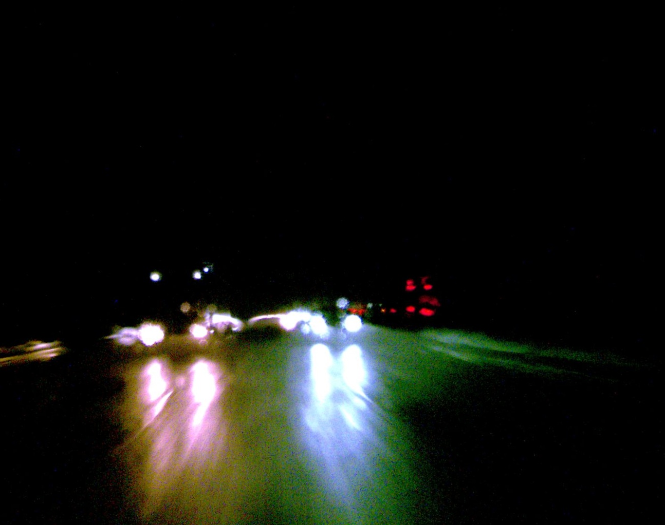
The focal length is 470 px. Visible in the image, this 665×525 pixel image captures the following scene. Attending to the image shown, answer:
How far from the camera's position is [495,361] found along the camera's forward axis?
13.9 m

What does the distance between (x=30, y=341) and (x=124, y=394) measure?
12.5 m

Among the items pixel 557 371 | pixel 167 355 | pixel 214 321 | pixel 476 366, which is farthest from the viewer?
pixel 214 321

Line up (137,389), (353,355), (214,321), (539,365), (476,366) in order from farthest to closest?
1. (214,321)
2. (353,355)
3. (476,366)
4. (539,365)
5. (137,389)

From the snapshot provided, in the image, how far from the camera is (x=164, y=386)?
10.6 metres

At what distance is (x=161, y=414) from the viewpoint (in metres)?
7.47

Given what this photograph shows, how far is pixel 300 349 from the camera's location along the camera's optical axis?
2092 centimetres

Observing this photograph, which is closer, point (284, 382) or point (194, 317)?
point (284, 382)

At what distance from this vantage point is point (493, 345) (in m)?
14.6

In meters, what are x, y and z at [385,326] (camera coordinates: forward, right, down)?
(27.37, 3.01, 3.70)

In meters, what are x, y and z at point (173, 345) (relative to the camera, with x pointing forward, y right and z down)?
(19.61, -6.93, 3.57)

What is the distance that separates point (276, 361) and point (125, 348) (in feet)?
32.3

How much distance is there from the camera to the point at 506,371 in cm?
1302

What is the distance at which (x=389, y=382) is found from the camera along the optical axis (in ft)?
34.9

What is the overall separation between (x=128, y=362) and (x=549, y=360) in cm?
1374

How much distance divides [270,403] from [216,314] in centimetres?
1567

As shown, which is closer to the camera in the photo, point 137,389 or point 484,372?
point 137,389

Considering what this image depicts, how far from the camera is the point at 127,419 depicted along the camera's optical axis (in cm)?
706

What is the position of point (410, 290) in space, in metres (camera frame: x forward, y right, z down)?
(63.40, 10.11, 3.72)

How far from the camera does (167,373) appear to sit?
13.2 meters

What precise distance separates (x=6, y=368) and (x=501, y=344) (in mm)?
13567

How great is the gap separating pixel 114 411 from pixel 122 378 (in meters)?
4.82

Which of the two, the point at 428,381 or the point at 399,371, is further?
the point at 399,371
